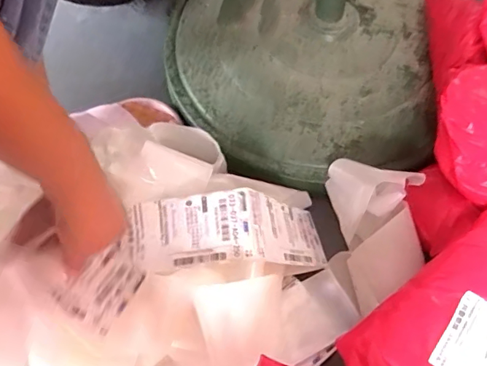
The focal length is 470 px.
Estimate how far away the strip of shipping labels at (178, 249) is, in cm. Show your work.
Endpoints: (44, 292), (310, 212)
True size ≈ 28.7 cm
Apparent size = √((310 - 44)² + (292 - 212)²) = 278 px
Depth = focal length · true size / apparent size = 470 · 28.7 / 278 = 48.5 cm
